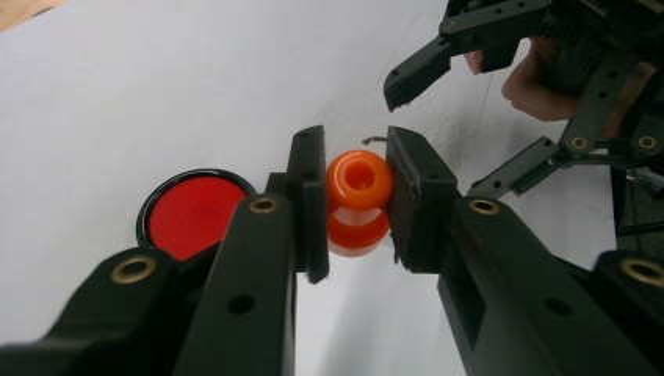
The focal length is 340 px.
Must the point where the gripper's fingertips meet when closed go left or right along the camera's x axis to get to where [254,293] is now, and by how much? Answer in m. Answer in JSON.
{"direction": "left", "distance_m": 0.017}

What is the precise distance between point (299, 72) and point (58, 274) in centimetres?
22.0

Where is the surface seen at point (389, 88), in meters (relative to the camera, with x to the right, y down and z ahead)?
(0.028, -0.050, 0.170)

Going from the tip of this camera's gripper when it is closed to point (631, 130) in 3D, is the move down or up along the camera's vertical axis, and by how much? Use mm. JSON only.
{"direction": "up", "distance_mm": 19}

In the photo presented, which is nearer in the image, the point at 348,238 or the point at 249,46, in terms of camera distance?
the point at 348,238

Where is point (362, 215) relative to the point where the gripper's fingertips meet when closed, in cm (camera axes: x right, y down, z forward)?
(0.4, 1.3, -0.5)

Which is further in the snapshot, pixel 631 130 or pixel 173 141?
pixel 173 141

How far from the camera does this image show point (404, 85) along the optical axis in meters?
0.17

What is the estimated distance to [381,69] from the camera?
30.9 centimetres

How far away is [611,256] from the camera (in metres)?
0.06

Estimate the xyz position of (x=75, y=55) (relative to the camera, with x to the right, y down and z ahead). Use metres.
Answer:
(-0.208, -0.107, 0.273)

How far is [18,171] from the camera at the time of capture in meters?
0.21

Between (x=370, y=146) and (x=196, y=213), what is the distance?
0.13 meters

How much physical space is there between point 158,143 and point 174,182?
49 millimetres

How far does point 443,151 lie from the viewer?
10.27 inches

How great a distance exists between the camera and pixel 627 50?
14.3 cm

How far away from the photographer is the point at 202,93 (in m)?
0.27

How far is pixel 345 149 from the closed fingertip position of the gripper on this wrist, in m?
0.14

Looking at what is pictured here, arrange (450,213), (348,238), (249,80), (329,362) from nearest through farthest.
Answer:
(450,213) < (348,238) < (329,362) < (249,80)

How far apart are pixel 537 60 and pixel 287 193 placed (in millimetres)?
207

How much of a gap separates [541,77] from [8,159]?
1.118ft

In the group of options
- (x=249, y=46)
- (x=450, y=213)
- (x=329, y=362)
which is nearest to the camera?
(x=450, y=213)

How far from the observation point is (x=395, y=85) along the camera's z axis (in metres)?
0.17

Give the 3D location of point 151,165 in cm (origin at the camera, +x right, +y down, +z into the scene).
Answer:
(-11.9, -1.5, 22.3)

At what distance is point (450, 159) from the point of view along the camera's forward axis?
0.842 ft

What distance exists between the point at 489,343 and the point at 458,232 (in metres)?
0.02

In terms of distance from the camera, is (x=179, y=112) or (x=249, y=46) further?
(x=249, y=46)
